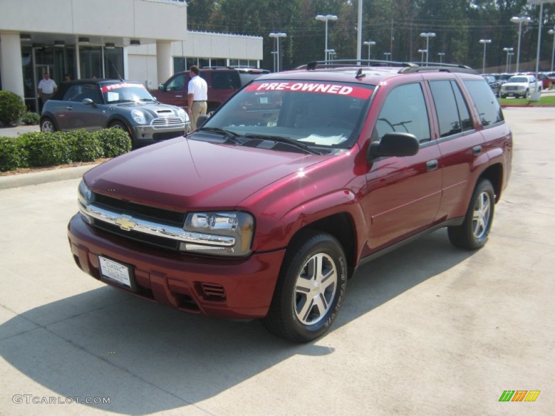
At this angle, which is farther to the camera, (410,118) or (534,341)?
(410,118)

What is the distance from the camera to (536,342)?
165 inches

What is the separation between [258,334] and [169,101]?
655 inches

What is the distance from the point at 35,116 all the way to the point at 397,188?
60.6ft

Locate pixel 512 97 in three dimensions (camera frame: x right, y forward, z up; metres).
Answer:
(19.22, 46.66, 9.05)

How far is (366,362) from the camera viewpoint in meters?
3.80

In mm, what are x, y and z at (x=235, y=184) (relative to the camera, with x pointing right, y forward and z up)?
(-269, 3664, 148)

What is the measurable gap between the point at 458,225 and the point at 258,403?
3.37 metres

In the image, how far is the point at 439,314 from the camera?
4.60 meters

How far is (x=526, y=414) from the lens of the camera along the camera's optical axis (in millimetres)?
3309

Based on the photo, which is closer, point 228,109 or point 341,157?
point 341,157

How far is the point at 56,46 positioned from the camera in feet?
82.0

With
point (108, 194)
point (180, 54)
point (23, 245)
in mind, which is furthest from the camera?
point (180, 54)

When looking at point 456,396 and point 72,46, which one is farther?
point 72,46

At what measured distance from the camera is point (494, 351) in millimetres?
4016

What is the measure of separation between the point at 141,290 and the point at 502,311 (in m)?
2.91

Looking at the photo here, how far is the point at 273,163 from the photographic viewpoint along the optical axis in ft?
13.1

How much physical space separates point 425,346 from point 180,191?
2039mm

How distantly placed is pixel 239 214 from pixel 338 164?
1.00 m

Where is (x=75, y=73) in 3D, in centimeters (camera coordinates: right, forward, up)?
(-894, 2530, 596)

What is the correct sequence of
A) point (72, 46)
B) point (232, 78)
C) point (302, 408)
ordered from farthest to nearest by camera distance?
point (72, 46) > point (232, 78) > point (302, 408)

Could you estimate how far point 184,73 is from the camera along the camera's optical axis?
19.5 meters

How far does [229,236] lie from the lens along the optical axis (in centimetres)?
347
